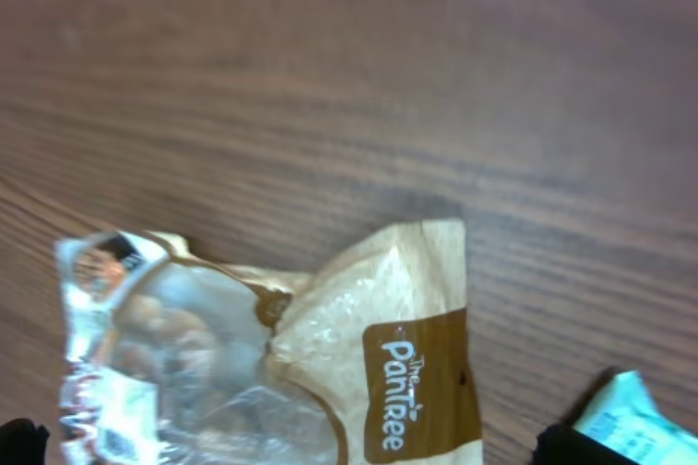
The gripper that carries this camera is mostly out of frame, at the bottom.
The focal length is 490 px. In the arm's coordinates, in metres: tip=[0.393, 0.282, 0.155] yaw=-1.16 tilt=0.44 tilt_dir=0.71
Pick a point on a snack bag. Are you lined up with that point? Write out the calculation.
Snack bag: at (271, 378)
Going straight down, the gripper lands at: (343, 342)
Gap right in the image ≈ -0.033 m
Gap up in the image ≈ -0.018 m
Image right, in the arm's axes = (cos(yaw), sin(yaw)) = (cos(-1.16), sin(-1.16)) = (0.399, -0.917)
Image up, in the arm's axes = (-sin(yaw), cos(yaw)) = (0.917, 0.399)
Move = gap right · image right + gap up · image up = -0.033 · (0.399, -0.917) + (-0.018) · (0.917, 0.399) = (-0.030, 0.023) m
Goal = tip + move = (0.393, 0.282) + (-0.030, 0.023) = (0.363, 0.305) m
Length of the move = √((-0.030)² + 0.023²) = 0.038 m
Lined up (within 0.02 m)? 0.038 ≥ 0.02, so no
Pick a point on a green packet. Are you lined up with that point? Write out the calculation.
Green packet: at (623, 420)
Going straight down, the gripper lands at: (343, 342)
Gap right in the image ≈ 0.125 m
Gap up in the image ≈ -0.033 m
Image right, in the arm's axes = (cos(yaw), sin(yaw)) = (cos(-1.16), sin(-1.16)) = (0.399, -0.917)
Image up, in the arm's axes = (-sin(yaw), cos(yaw)) = (0.917, 0.399)
Move = gap right · image right + gap up · image up = 0.125 · (0.399, -0.917) + (-0.033) · (0.917, 0.399) = (0.020, -0.128) m
Goal = tip + move = (0.393, 0.282) + (0.020, -0.128) = (0.413, 0.154) m
Length of the move = √(0.020² + (-0.128)²) = 0.130 m
Lined up (within 0.02 m)? 0.130 ≥ 0.02, so no
